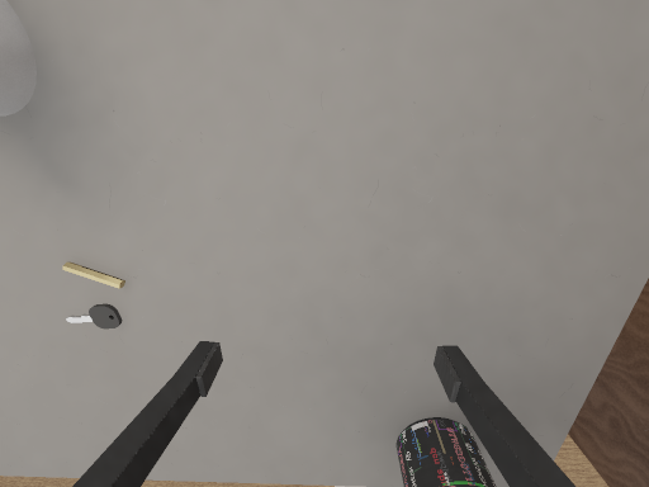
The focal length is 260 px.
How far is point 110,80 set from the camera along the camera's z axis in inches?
5.93

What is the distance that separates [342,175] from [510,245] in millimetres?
124

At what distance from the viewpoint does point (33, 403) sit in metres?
0.263

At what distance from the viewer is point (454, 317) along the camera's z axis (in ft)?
0.674

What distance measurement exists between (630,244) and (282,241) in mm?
236

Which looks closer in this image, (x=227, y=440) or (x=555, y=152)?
(x=555, y=152)

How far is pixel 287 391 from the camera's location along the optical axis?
243mm

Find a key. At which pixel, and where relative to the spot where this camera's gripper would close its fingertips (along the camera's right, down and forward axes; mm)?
(99,316), offset (-183, 10, 95)

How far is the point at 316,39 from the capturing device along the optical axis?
0.459 ft

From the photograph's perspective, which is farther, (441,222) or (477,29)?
(441,222)

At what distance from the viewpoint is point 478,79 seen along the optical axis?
0.473 feet

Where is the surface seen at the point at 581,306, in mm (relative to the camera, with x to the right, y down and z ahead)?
(192, 47, 198)

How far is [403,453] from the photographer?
0.790ft

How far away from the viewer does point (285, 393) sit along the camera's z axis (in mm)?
245

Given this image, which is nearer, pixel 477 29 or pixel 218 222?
pixel 477 29

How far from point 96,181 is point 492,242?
267 millimetres

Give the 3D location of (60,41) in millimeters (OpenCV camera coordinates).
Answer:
(-144, -110, 144)

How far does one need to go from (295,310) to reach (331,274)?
4.3 cm
